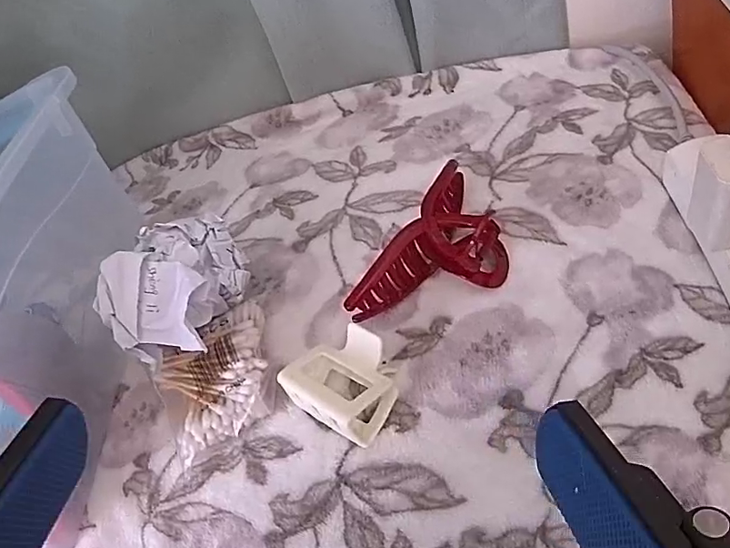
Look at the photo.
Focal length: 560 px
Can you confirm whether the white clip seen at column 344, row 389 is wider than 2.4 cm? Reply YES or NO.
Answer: YES.
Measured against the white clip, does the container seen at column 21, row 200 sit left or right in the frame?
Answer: left
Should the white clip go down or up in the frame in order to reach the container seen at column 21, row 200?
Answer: up
